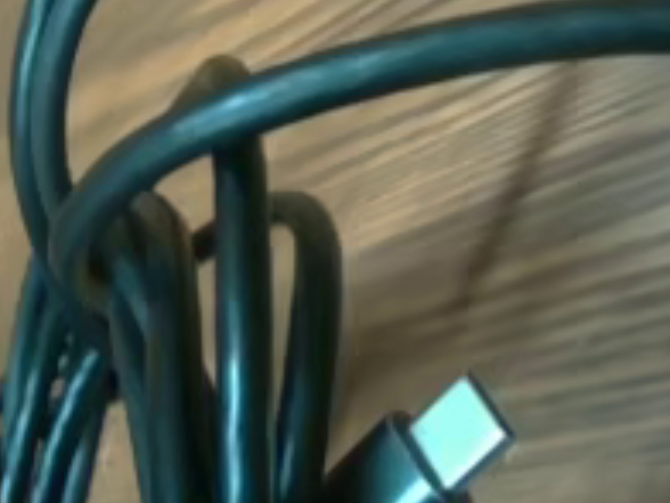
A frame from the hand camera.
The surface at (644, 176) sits 183 millimeters from the camera.
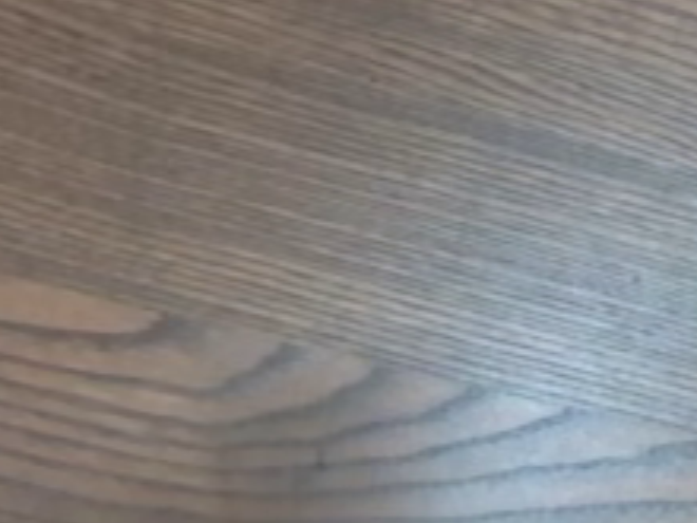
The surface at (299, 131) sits 358 millimeters from the camera.
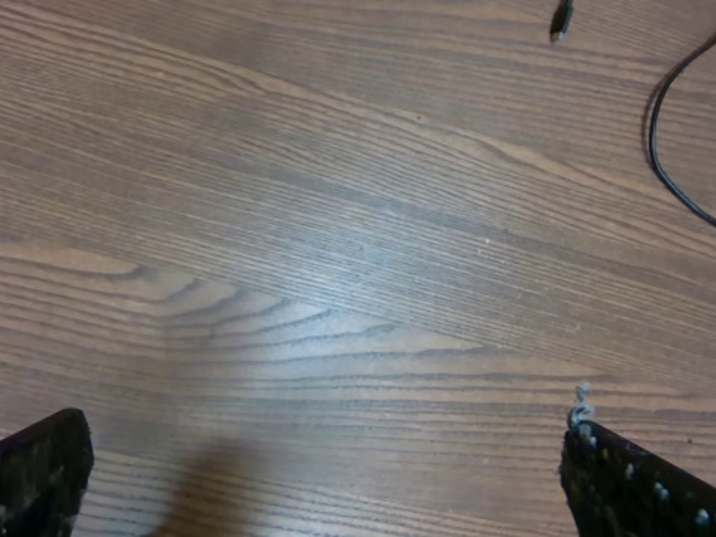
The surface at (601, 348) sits 387 millimeters from the camera.
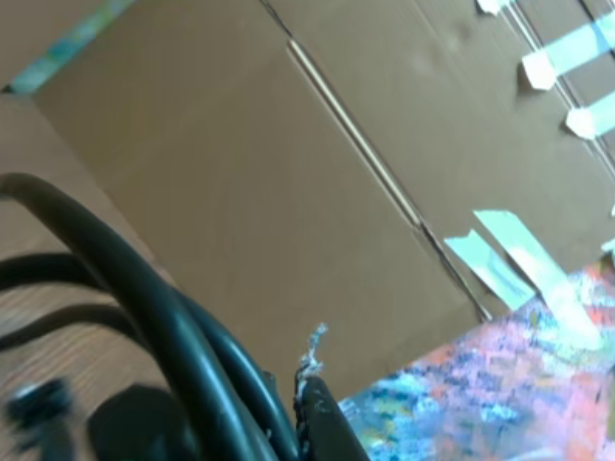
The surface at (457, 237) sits 876 millimeters from the camera.
